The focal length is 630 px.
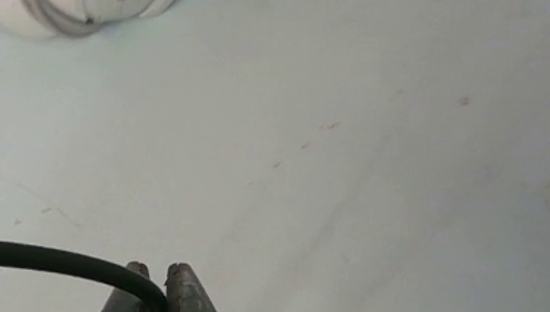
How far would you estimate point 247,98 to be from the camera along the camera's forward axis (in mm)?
329

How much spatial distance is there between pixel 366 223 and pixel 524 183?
0.205 ft

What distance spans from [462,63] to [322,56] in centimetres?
6.5

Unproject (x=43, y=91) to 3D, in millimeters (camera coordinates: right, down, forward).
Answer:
(-143, -40, 374)

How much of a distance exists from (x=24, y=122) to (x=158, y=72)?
9.0 centimetres

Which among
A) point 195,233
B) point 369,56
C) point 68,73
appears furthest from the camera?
point 68,73

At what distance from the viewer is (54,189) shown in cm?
33.4

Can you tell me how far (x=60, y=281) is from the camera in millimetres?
304

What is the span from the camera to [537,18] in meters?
0.307

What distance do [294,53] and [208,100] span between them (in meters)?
0.050

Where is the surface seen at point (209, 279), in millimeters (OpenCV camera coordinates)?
(-30, 56, 285)

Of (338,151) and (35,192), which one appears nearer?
(338,151)

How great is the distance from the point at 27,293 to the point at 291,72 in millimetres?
177

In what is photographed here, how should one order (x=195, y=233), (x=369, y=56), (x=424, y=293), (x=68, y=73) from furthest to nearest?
(x=68, y=73) > (x=369, y=56) > (x=195, y=233) > (x=424, y=293)

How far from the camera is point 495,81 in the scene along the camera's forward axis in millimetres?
297

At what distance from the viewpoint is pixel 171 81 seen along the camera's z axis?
1.143 feet

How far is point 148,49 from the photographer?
0.366 m

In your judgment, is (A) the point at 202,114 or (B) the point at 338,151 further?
(A) the point at 202,114

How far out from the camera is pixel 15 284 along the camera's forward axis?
1.018 ft

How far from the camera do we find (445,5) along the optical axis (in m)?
0.324

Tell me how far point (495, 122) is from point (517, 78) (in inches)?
0.91

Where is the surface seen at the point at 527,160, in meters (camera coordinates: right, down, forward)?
(0.100, 0.003, 0.275)

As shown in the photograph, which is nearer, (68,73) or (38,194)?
(38,194)
